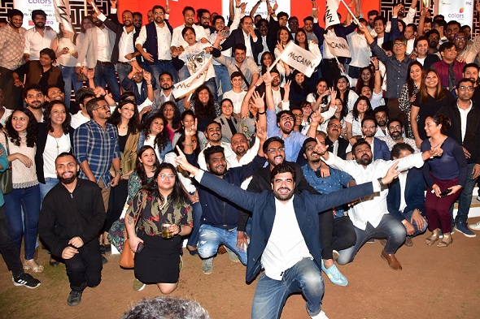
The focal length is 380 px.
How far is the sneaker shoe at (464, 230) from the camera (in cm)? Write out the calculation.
Edge pixels: (454, 224), (476, 235)
Actual size across the view ≈ 26.7 cm
Apparent size = √((476 - 454)² + (235 - 224)²) = 25 px
Depth = focal length × actual size / apparent size = 380 × 26.7 / 25 = 405.8 cm
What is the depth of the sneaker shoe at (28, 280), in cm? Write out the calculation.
Edge pixels: (12, 278), (41, 283)
Actual size across the view ≈ 25.8 cm
Apparent size = √((41 - 12)² + (283 - 278)²) = 29 px
Depth = focal length × actual size / apparent size = 380 × 25.8 / 29 = 338.1 cm
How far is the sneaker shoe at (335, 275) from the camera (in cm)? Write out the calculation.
Edge pixels: (321, 262), (342, 286)
Actual size across the view ≈ 27.2 cm
Apparent size = √((342 - 321)² + (286 - 262)²) = 32 px
Depth = focal length × actual size / apparent size = 380 × 27.2 / 32 = 323.0 cm
